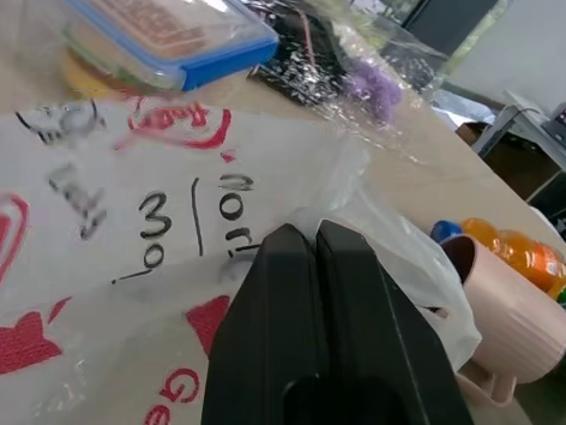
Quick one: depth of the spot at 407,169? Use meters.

0.536m, roughly.

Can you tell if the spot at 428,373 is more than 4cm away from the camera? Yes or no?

Yes.

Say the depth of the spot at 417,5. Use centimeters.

Close to 121.7cm.

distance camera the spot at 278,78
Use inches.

The camera is 18.9in from the spot at 278,78.

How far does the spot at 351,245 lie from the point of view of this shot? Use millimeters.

I'd say 84mm.

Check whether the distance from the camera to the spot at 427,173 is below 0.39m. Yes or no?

No.

